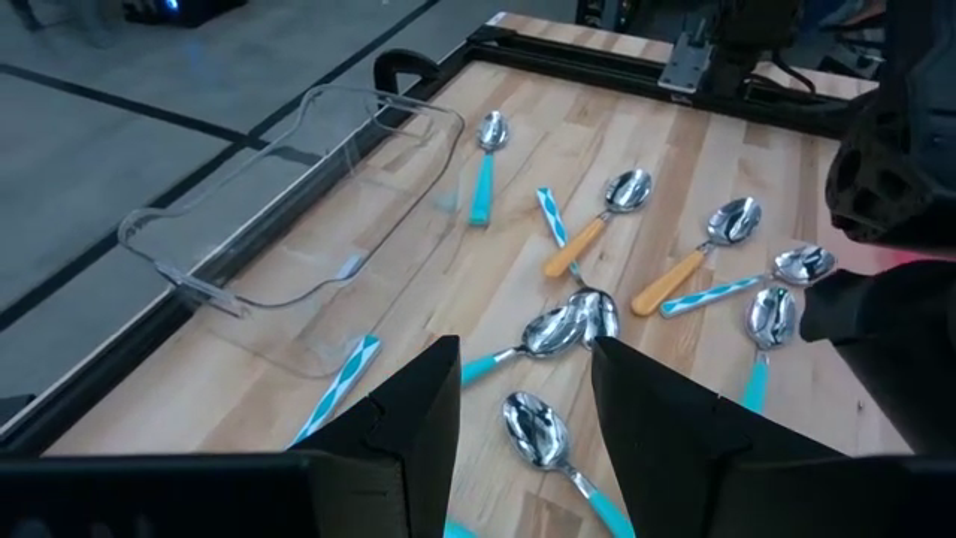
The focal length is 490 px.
Question: Looking at this photo, which side of the teal handle at x=480, y=218 holds the orange handle at x=655, y=293, right or left?
a. left
b. right
Answer: b.

Question: To stop the orange handle at x=655, y=293 from being pushed sideways into the teal handle at x=480, y=218, which side of the orange handle at x=655, y=293 should a stopper go on, right or left, as the camera sees it?
a. right
b. left
Answer: b.

